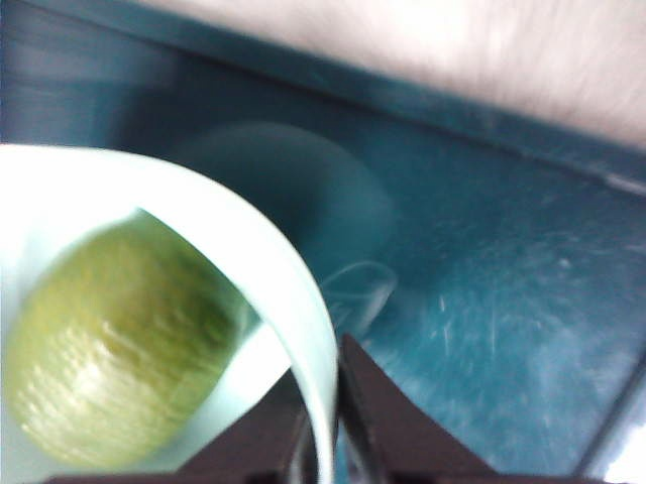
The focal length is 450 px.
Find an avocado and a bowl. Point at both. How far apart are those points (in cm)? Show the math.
Avocado: at (112, 354), depth ≈ 10.4 cm
Bowl: at (252, 252), depth ≈ 10.3 cm
Offset across the image ≈ 4.0 cm
Depth offset = 10.4 - 10.3 = 0.1 cm
Total distance = √(offset across the image² + depth offset²) = √(4.0² + 0.1²) = 4.0 cm
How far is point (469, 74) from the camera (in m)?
0.133
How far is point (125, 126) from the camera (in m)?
0.157
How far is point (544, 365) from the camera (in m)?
0.147
